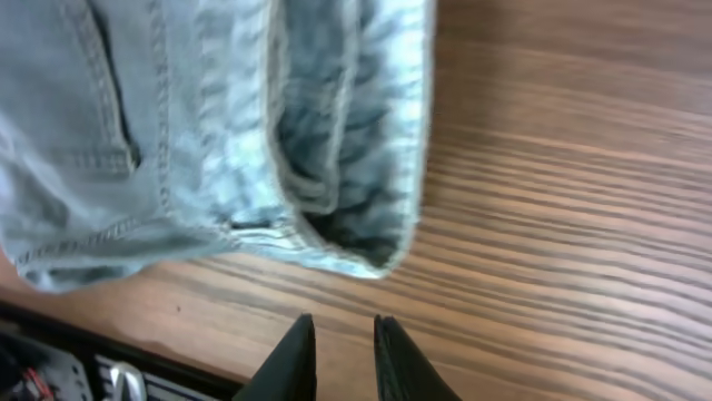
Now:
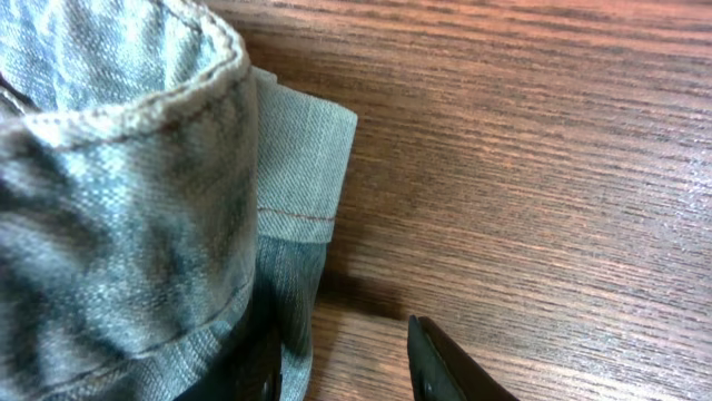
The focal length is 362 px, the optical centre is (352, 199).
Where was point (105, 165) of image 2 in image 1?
out of view
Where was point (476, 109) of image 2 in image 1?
out of view
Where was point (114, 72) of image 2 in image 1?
out of view
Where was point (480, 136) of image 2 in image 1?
out of view
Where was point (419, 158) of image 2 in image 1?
out of view
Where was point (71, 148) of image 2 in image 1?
out of view
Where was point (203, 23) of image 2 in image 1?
out of view
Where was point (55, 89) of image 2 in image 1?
out of view
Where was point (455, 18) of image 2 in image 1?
out of view
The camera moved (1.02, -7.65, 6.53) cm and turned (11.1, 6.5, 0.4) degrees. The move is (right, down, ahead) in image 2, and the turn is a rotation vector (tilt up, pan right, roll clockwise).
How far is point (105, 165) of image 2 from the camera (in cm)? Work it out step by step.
In image 1: out of view, so can't triangulate
Estimated depth ≈ 6.3 cm
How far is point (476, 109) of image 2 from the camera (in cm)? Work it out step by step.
In image 1: out of view, so can't triangulate
Estimated depth ≈ 9.1 cm
